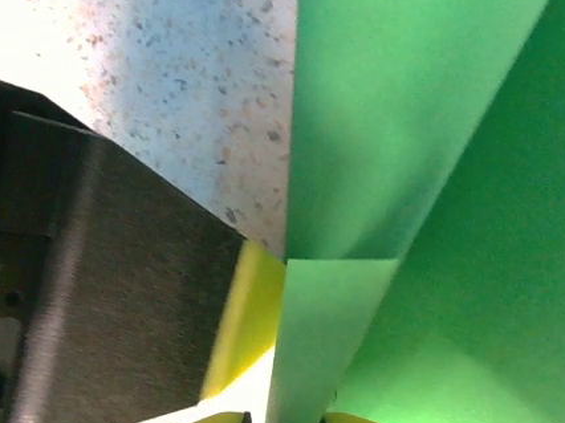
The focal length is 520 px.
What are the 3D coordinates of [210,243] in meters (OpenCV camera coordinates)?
(-0.014, 0.006, 0.097)

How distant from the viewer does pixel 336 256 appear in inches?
5.02

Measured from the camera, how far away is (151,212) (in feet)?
0.30

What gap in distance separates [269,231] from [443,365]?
5.7 cm

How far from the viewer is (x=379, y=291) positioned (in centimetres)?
11.3

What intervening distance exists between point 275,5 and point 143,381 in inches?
3.98

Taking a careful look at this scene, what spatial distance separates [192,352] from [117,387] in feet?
0.05

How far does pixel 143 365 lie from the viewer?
0.10 m

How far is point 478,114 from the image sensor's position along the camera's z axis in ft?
0.36

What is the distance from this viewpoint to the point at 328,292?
0.11 meters

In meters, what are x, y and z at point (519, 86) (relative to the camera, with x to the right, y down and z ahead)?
(0.047, -0.025, 0.105)

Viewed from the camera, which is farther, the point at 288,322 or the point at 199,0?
the point at 199,0

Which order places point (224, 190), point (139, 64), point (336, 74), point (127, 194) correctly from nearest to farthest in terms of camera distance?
1. point (127, 194)
2. point (336, 74)
3. point (224, 190)
4. point (139, 64)

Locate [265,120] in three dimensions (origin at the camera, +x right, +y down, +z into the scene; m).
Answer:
(-0.005, -0.025, 0.144)

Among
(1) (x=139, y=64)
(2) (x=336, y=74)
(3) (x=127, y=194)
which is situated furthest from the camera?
(1) (x=139, y=64)

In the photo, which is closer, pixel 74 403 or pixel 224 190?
pixel 74 403

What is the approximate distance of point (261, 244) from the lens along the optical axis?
14.5 centimetres

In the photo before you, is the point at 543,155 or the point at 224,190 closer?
the point at 543,155

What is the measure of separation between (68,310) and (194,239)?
0.082 ft

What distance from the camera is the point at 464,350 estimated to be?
0.364 ft

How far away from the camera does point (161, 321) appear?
0.10 m

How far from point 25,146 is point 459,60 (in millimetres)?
87

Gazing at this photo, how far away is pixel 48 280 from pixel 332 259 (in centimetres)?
6.6
